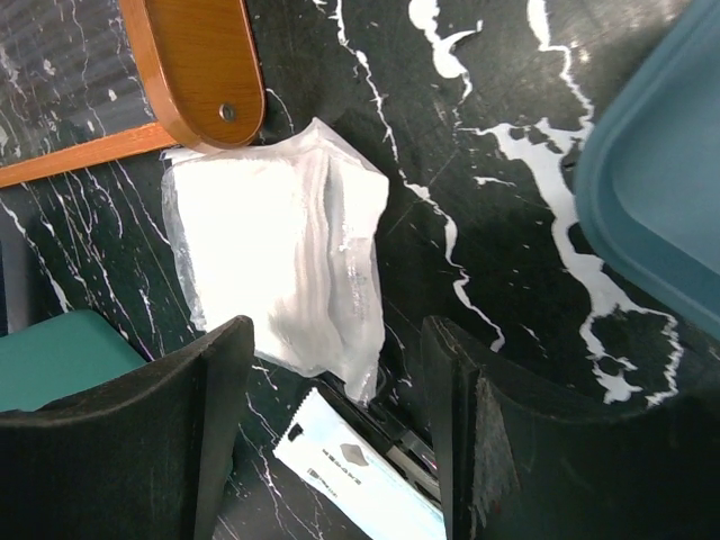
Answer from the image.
(1) is pixel (248, 160) closer than 10 inches to the camera
Format: JSON
Solution: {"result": true}
(2) distance from camera to pixel (410, 507), in inches? Format: JSON
Solution: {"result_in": 7.3}
(3) Is the camera more than 2 inches away from pixel (126, 375)? Format: JSON
Solution: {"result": true}
(4) Depth difference? pixel (542, 64) vs. pixel (514, 438). Use inches. Format: JSON
Solution: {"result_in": 1.8}
(5) Is pixel (655, 286) in excess of 2 inches from the lens? Format: JSON
Solution: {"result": true}
(6) Estimate, in the real 3D scene, the distance from pixel (655, 286) to pixel (410, 507). Use inches. Format: JSON
Solution: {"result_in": 5.5}
(7) How far is pixel (356, 406) from me, looking through this camera, in inches? Format: JSON
Solution: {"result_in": 7.2}
